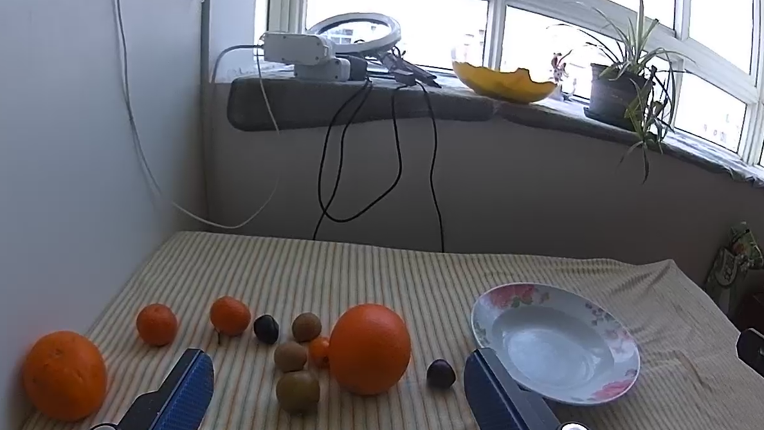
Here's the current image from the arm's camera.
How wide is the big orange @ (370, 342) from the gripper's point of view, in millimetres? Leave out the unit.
62
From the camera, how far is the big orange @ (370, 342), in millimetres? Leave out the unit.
281
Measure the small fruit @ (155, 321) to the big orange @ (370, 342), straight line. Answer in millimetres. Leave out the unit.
189
